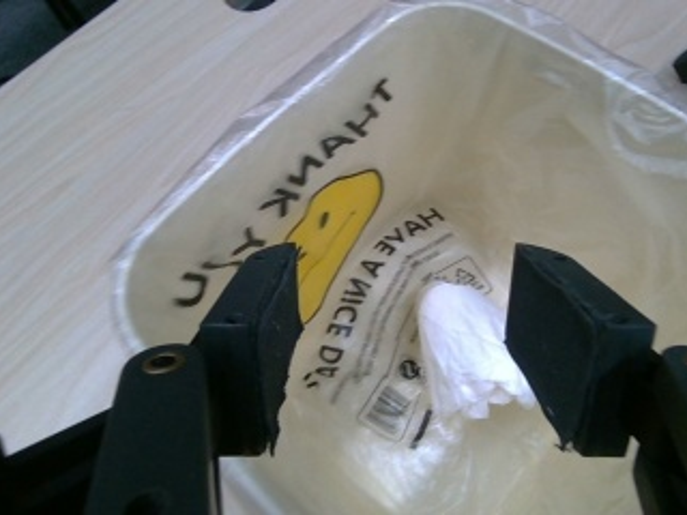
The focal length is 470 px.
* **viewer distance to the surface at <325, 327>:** 26.1 cm
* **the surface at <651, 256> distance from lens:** 17.0 cm
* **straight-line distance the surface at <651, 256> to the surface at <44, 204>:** 35.4 cm
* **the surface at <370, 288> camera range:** 26.7 cm
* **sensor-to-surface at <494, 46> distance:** 16.2 cm
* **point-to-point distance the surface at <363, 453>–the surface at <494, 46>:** 19.5 cm
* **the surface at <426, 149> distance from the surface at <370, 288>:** 8.7 cm
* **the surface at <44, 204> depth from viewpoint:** 32.2 cm
